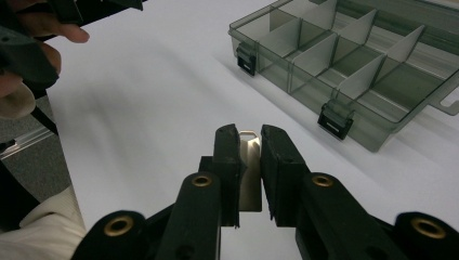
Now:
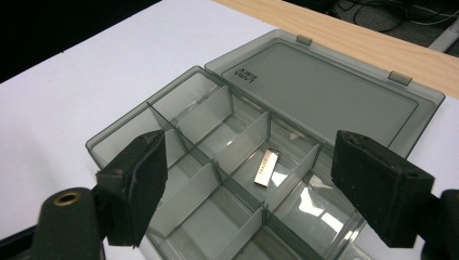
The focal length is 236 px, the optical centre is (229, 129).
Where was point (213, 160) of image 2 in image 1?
[337, 33]
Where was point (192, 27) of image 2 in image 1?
out of view
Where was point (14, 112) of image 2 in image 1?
[143, 25]
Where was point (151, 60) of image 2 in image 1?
out of view
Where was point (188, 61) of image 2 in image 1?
out of view
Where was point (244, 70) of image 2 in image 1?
out of view
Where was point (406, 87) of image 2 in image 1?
out of view
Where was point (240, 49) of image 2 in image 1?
out of view
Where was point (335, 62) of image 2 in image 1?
out of view
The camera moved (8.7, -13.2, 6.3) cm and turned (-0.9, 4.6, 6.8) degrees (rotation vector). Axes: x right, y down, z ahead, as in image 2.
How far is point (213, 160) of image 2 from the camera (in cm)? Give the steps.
Same point in image 1: (337, 33)
Lens distortion: small
Without the rotation = (337, 33) rotated by (0.9, -4.6, -6.8) degrees = (304, 21)
Disparity in y = 21 − 160 = -139 px
Pixels from centre = 21 − 129 = -108 px
Depth = (focal length × move down − pixels from centre × move ahead) / disparity = (236 × (-13.2) − (-108) × 6.3) / (-139) = (-3115.2 − (-680.4)) / (-139) = -2434.8 / (-139) = 17.5 cm
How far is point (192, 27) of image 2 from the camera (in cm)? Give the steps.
Same point in image 1: out of view, so can't triangulate
Depth by eye ≈ 36.5 cm
